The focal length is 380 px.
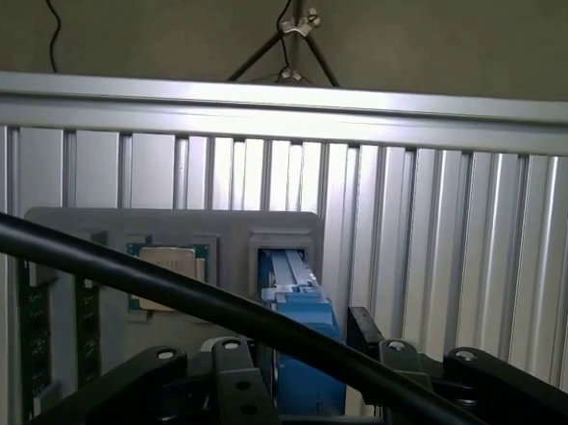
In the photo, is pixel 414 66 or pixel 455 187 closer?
pixel 455 187

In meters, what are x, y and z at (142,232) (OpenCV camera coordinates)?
(-0.095, 0.014, 0.253)

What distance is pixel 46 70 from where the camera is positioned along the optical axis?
3.571 ft

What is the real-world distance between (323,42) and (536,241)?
101.7 cm

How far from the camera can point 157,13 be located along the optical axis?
1.102 m

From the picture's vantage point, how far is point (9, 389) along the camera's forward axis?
0.882 feet

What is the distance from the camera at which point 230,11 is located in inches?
43.68

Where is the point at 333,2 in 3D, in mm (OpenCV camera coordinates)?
(150, -633, 1142)

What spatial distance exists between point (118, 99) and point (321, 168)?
149 mm

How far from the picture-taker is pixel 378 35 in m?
1.146

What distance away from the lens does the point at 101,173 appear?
10.32 inches

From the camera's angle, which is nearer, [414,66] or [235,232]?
[235,232]

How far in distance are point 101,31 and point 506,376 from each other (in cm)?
129.5

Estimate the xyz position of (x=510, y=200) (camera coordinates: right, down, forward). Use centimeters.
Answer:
(16.2, -0.8, 27.2)

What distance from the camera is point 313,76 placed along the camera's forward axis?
972 millimetres

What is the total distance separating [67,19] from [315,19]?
0.812m

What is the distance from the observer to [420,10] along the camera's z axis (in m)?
1.153

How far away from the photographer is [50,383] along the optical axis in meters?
0.258

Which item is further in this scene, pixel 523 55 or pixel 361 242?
pixel 523 55

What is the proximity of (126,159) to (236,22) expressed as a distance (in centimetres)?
99.3

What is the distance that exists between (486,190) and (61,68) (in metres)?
1.213
